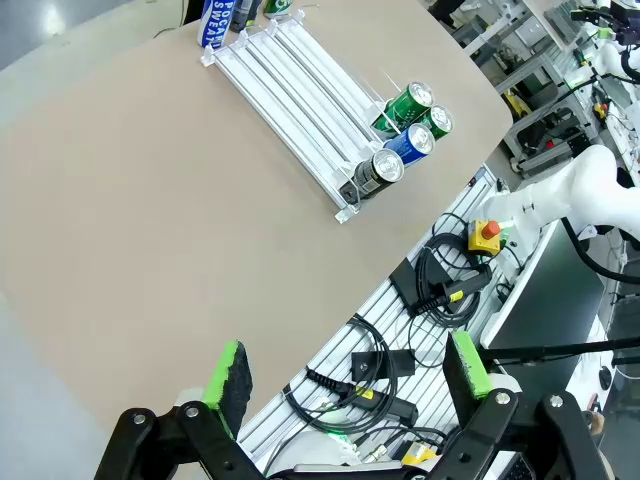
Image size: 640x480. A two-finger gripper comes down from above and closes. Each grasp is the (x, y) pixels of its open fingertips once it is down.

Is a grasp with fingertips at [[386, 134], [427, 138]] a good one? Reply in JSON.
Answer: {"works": true}

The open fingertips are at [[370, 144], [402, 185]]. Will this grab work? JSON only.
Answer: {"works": true}

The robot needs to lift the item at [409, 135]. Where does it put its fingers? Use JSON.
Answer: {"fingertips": [[394, 127], [417, 170]]}

